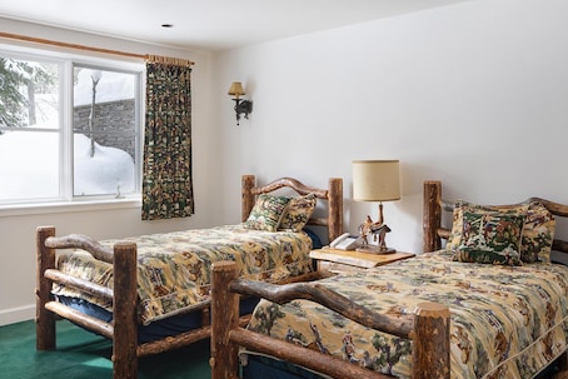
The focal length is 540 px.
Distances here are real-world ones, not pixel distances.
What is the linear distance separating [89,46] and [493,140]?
11.3 ft

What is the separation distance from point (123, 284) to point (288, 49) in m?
2.88

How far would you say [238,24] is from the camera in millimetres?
4491

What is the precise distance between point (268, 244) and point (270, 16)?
1.77m

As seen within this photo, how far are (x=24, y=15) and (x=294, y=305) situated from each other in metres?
3.34

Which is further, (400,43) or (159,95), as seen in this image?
(159,95)

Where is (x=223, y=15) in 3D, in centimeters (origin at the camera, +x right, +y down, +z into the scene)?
(-47, -134, 421)

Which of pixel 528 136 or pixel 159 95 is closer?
pixel 528 136

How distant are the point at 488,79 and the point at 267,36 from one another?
211 centimetres

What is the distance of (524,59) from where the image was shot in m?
3.52

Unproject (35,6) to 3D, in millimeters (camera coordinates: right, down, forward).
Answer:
(-1808, -1330, 3975)

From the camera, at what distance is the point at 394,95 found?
423 cm

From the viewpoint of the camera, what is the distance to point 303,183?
495 centimetres

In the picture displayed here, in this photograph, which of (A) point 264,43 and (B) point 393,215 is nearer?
(B) point 393,215

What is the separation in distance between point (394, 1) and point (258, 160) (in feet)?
6.93

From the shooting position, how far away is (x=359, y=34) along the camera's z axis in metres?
4.45

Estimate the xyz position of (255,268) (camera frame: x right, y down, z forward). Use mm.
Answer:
(-201, 565, 3895)

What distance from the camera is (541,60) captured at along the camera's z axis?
136 inches

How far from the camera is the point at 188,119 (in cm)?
544

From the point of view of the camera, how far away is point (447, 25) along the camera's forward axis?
391cm

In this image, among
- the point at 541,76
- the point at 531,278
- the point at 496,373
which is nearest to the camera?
the point at 496,373

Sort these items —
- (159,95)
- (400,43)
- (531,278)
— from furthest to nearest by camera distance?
(159,95) → (400,43) → (531,278)

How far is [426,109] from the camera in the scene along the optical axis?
4.05 m
